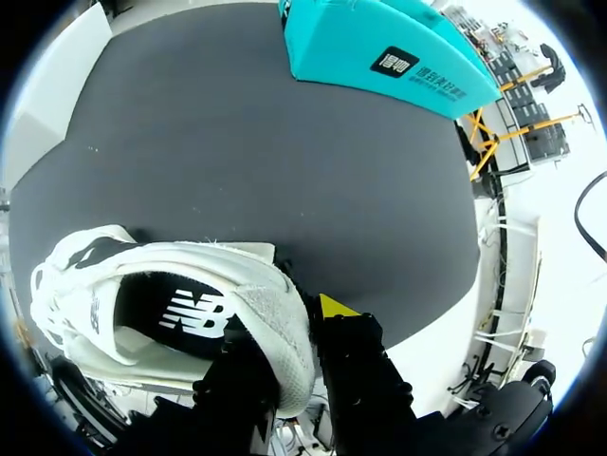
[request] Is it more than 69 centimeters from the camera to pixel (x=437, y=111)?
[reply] no
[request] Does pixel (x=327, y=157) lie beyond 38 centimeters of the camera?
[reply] no
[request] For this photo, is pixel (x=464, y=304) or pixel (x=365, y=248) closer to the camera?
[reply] pixel (x=365, y=248)
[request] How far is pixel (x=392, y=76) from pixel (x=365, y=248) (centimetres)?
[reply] 25.5 centimeters
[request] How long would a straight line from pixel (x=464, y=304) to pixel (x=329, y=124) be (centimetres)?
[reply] 48.1 centimeters
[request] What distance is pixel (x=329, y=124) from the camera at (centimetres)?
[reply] 23.7 centimeters
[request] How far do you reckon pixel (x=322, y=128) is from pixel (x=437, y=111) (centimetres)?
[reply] 29.1 centimeters
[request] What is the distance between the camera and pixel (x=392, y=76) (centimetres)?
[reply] 21.7 centimeters
